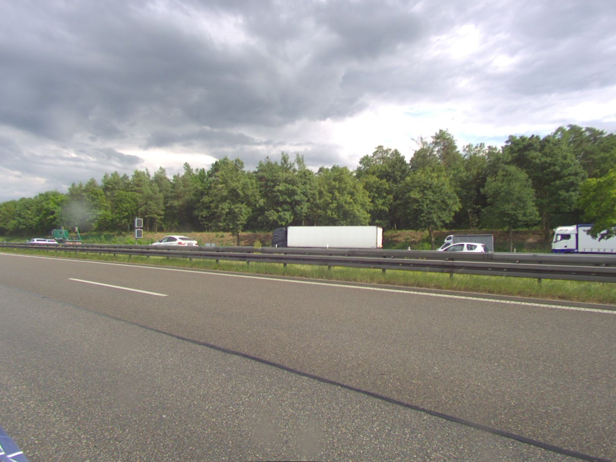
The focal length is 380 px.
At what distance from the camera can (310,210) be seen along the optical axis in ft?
205

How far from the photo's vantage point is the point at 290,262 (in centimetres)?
1355

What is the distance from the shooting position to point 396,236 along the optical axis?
226ft

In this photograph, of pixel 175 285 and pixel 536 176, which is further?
pixel 536 176

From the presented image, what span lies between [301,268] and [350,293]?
212 inches

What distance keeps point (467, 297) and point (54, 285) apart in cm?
1167

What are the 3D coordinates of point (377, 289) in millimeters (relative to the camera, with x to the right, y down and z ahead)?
(1758, 1453, 9919)

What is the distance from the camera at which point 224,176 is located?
213 ft

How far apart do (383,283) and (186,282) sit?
598cm

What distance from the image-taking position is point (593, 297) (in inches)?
317

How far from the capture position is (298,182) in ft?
209

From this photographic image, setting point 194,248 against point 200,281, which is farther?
point 194,248

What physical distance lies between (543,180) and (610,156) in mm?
10186

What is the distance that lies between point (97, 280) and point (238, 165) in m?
57.3

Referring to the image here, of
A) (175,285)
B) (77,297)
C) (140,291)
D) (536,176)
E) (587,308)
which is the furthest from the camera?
(536,176)

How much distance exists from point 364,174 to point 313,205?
62.1 feet

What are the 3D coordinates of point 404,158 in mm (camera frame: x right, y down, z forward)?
(16680, -12256, 67996)

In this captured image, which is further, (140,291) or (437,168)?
(437,168)

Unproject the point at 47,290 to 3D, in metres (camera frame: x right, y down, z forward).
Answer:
(-7.18, 1.60, 10.24)

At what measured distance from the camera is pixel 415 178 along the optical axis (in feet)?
189

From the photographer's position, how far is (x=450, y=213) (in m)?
54.5

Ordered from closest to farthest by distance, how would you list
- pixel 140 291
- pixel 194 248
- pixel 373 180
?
1. pixel 140 291
2. pixel 194 248
3. pixel 373 180

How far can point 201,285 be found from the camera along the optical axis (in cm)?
1090
